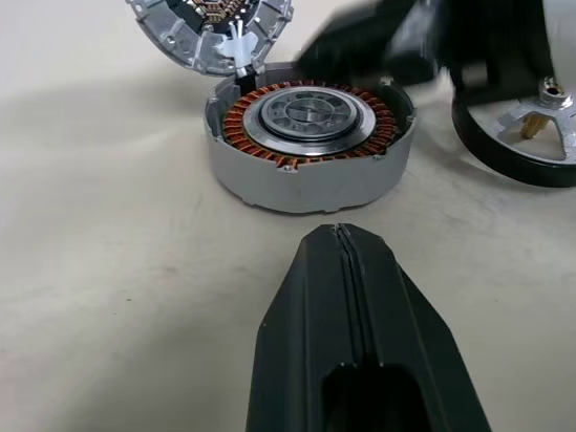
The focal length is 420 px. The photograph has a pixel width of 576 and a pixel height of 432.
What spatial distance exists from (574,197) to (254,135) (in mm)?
142

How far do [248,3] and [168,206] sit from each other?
110 millimetres

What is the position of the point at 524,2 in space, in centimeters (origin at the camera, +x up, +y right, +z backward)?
(5.8, 6.3, -10.5)

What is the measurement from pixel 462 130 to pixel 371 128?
48mm

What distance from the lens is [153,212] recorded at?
174 millimetres

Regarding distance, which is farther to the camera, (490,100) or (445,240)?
(445,240)

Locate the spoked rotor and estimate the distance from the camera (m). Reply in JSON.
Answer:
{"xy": [562, 133], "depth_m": 0.173}

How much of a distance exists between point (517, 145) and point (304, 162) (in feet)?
0.387

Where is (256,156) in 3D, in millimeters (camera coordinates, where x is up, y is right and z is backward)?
(25, -13, -168)

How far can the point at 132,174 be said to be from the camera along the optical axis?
0.631ft

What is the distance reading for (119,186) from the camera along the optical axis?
18.6 cm

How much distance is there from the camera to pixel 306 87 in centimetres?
20.2

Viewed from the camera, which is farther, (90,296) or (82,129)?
(82,129)

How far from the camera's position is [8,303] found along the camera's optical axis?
0.143m

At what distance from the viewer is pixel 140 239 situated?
16.2 centimetres

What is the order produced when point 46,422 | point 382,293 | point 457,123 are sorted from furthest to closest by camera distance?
point 457,123 > point 46,422 > point 382,293

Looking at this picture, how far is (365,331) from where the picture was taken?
62 millimetres

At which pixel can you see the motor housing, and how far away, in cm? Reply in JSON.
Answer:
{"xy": [312, 149], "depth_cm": 16.5}

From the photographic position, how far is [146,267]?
152 millimetres
